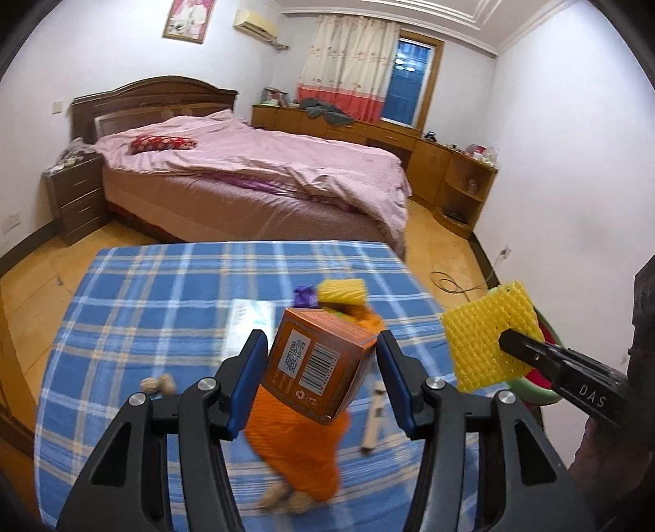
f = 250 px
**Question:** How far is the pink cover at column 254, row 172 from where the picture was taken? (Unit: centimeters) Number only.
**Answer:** 94.5

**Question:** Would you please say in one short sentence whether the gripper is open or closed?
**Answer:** The gripper's jaws are partly open, with a gap between them.

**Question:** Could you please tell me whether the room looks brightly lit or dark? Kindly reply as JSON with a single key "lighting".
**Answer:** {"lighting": "brightly lit"}

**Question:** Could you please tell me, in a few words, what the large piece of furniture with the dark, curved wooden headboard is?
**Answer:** A bed

